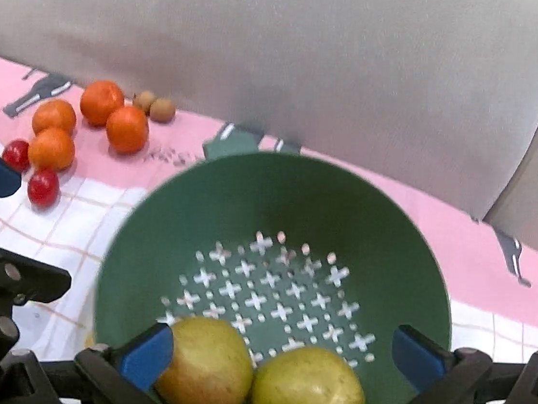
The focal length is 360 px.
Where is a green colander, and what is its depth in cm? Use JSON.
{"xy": [288, 247], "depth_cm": 27.5}
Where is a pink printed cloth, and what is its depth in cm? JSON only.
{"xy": [510, 306], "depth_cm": 28.1}
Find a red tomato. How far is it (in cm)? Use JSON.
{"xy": [44, 182], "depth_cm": 24.6}
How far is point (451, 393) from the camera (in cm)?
6.8
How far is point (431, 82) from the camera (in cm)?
29.5
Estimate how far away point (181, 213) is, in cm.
21.9
